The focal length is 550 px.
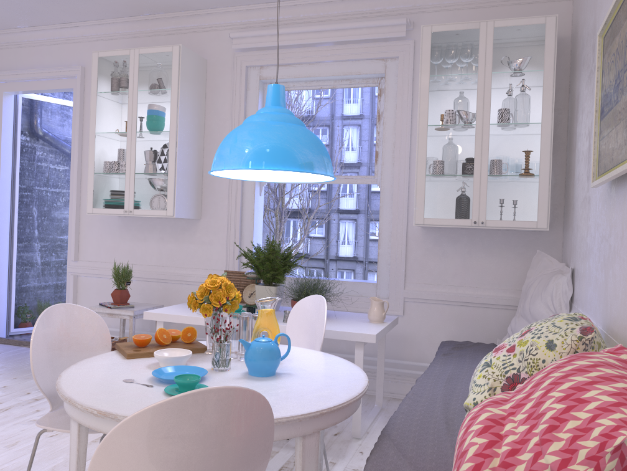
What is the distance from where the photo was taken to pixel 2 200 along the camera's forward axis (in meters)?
5.33

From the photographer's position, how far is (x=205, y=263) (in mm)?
4533

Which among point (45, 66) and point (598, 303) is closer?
point (598, 303)

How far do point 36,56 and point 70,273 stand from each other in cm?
203

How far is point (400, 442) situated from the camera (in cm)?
186

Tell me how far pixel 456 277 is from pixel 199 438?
3.02 metres

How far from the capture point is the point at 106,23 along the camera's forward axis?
479 cm

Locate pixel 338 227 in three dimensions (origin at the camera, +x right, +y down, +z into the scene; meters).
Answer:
(0.35, -0.11, 7.65)

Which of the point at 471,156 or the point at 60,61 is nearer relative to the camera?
the point at 471,156

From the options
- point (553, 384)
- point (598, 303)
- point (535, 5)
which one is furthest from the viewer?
point (535, 5)

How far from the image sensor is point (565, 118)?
3684mm

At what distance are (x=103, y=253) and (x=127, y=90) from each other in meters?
1.46

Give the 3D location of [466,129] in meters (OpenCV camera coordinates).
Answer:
(0.97, -0.67, 3.51)

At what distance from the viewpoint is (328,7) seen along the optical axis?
13.7ft

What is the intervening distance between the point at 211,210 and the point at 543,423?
359cm

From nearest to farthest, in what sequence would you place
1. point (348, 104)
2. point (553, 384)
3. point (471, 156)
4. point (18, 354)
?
point (553, 384), point (471, 156), point (348, 104), point (18, 354)

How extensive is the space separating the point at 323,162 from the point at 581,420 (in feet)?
4.67

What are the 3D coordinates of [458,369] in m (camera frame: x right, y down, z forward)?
(0.76, 0.70, 2.88)

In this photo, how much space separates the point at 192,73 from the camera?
14.2ft

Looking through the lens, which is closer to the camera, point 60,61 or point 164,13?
point 164,13

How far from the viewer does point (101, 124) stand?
439 centimetres

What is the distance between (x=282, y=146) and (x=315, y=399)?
0.99m

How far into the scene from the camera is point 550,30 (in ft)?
11.0
